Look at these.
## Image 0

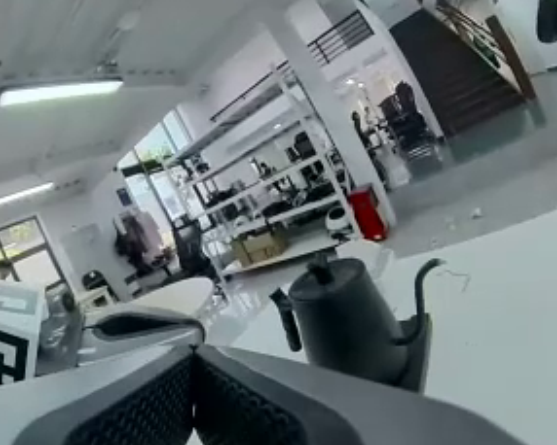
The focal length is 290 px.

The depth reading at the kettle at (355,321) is 35cm.
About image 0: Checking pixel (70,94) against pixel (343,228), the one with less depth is pixel (70,94).
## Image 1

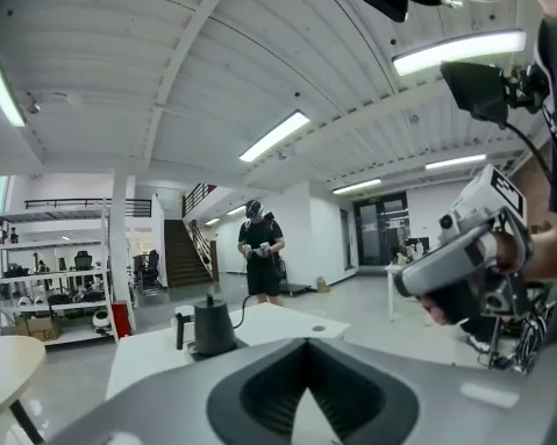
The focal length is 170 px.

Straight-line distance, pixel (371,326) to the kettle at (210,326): 225cm.
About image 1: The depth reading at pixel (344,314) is 237cm.
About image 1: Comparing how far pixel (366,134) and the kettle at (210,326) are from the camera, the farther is pixel (366,134).
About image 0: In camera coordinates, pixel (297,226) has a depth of 385cm.
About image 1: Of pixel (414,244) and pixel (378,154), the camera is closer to pixel (414,244).
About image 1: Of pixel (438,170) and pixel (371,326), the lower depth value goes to pixel (371,326).
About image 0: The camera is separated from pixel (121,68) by 262cm.
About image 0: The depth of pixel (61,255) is 404cm.
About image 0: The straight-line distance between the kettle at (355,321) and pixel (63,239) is 517cm.
